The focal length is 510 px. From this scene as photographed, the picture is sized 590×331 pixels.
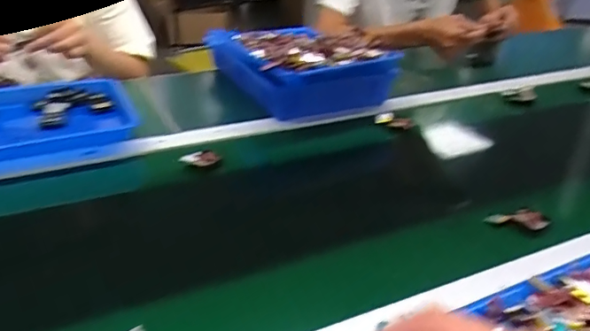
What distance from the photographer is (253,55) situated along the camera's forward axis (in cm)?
83.7

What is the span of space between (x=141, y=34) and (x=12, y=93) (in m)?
0.319

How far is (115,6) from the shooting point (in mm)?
1032

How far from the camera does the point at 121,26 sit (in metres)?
1.044

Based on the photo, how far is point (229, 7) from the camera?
9.053 ft

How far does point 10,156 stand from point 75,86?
0.198 meters

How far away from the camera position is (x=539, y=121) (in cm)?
137.7

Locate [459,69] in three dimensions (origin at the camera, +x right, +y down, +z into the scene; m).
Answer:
(0.374, -0.219, 1.166)

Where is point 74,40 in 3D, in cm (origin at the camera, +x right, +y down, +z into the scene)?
(-35.4, -20.1, 82.3)

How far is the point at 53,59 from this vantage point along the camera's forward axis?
3.179ft

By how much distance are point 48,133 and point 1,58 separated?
0.689ft

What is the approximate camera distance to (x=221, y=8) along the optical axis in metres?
2.763

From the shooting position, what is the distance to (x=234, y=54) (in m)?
0.904

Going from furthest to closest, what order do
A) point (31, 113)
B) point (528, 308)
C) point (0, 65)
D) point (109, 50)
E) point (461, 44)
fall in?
point (461, 44) > point (109, 50) > point (0, 65) > point (31, 113) > point (528, 308)

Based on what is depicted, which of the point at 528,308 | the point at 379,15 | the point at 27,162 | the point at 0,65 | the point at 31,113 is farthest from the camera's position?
the point at 379,15

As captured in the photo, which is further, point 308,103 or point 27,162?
point 308,103

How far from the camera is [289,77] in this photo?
760 mm

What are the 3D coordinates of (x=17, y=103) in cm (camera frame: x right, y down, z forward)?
(-43.5, -9.6, 80.2)

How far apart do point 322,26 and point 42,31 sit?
611 millimetres

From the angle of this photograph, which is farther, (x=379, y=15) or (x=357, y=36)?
(x=379, y=15)

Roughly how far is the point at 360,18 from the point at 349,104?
53.3 cm

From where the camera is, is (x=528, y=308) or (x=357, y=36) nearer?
(x=528, y=308)

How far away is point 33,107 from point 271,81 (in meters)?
0.369
